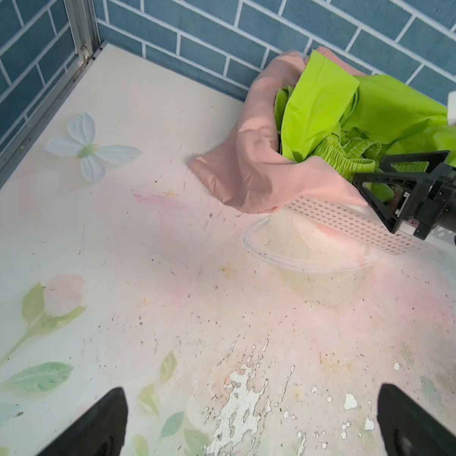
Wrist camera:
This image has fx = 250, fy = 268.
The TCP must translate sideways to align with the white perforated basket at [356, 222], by 17 centimetres to the right.
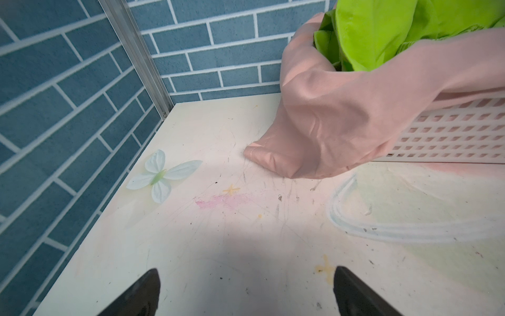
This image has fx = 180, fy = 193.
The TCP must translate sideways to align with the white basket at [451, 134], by 21 centimetres to the right.
